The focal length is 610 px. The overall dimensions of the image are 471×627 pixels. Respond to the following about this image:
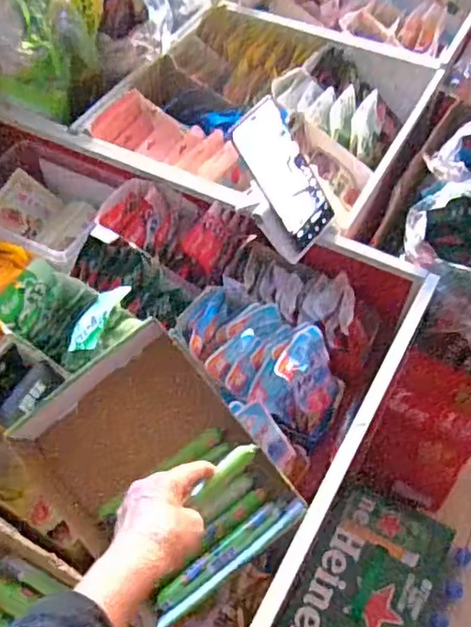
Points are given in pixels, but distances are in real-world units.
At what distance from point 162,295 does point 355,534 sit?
17.98 inches

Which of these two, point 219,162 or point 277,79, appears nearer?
point 219,162

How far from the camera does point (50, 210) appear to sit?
93.3cm

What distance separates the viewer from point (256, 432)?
2.190 feet

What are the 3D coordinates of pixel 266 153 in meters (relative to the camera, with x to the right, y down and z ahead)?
(0.035, -0.182, 0.704)

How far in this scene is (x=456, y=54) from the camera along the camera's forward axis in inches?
42.39

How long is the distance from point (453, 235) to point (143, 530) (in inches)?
20.72

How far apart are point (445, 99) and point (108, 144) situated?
582 millimetres

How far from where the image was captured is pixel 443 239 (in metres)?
0.74

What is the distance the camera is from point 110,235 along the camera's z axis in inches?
30.68

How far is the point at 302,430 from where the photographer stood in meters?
0.72

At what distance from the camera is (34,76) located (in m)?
0.92

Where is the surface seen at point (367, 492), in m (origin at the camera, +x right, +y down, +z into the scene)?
(0.204, 0.277, 0.928)

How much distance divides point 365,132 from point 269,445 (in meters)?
0.54

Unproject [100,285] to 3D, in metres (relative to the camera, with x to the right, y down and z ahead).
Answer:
(-0.172, -0.036, 0.785)

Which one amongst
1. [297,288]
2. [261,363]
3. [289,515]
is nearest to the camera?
[289,515]

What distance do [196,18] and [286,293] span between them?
601mm

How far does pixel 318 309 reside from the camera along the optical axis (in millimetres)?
742

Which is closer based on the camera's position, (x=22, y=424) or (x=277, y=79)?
(x=22, y=424)

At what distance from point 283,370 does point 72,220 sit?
419 millimetres

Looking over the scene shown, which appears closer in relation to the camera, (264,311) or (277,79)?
(264,311)

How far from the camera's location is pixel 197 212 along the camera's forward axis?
2.693 feet

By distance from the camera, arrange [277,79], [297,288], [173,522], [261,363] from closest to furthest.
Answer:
1. [173,522]
2. [261,363]
3. [297,288]
4. [277,79]
